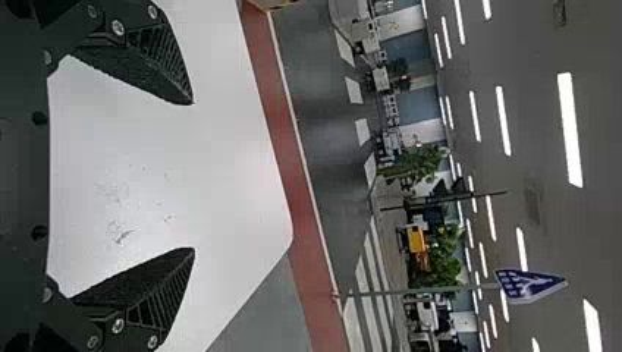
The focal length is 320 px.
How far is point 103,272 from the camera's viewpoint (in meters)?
0.236

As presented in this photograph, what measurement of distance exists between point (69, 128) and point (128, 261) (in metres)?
0.111

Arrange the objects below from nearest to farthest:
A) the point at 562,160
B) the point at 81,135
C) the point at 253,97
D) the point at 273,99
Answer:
the point at 81,135 → the point at 253,97 → the point at 273,99 → the point at 562,160

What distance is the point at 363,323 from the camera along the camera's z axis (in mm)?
4191

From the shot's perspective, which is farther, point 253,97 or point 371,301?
point 371,301

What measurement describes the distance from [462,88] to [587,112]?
21.062ft

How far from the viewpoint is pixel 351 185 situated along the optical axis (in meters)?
5.312

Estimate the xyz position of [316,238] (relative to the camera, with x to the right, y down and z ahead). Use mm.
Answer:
(3, 672, 3363)

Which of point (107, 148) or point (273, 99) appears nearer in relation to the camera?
point (107, 148)

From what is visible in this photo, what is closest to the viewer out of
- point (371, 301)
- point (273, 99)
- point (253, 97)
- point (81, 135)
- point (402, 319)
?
point (81, 135)

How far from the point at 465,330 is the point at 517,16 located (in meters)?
12.077

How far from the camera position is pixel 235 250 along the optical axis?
0.395m

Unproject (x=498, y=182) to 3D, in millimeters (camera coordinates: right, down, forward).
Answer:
(4097, 179, 7120)

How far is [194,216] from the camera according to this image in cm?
33.8

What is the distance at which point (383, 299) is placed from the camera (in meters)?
5.930

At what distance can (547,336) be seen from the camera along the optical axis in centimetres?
556.5

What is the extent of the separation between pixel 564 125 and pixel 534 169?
143.6 cm

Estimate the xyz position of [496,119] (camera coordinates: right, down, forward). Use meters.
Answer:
(3.610, -1.102, 6.322)

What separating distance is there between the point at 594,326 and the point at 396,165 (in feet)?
19.137

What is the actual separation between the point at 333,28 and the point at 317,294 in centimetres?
531.8

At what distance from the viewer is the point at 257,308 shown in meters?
2.138

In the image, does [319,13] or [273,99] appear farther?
[319,13]

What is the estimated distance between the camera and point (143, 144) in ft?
0.953
